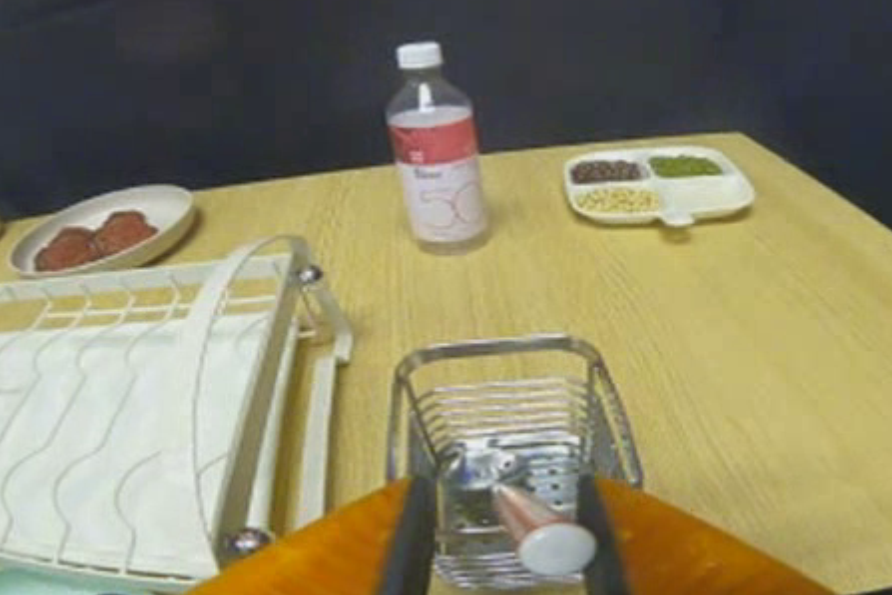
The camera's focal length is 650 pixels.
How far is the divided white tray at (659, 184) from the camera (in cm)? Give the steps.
Actual size ≈ 16.3 cm
Edge pixels: (563, 187), (753, 187)
Size in pixels = 753 − 563 = 190 px
Depth = focal length × actual size ÷ size in pixels = 650 × 16.3 ÷ 190 = 55.8 cm
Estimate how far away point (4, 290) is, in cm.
36.0
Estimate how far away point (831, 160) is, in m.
0.731
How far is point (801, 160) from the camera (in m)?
0.731
